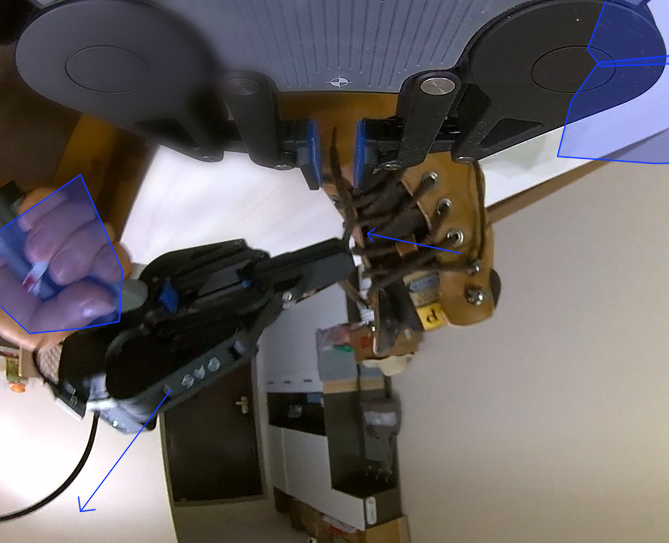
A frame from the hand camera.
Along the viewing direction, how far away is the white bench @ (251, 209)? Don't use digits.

Forty-eight centimetres.

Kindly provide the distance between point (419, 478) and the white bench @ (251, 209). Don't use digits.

Two hundred thirty-eight centimetres.

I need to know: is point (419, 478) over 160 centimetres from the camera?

Yes.

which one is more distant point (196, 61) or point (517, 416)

Point (517, 416).

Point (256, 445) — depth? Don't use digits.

Three hundred fifteen centimetres.

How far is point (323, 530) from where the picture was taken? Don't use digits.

Two hundred twenty-seven centimetres.

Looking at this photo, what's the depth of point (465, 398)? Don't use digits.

One hundred ninety-three centimetres.

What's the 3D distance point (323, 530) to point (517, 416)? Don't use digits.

One hundred ninety-three centimetres.

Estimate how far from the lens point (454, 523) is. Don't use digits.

One hundred seventy-two centimetres.

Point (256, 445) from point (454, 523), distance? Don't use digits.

Two hundred nineteen centimetres.

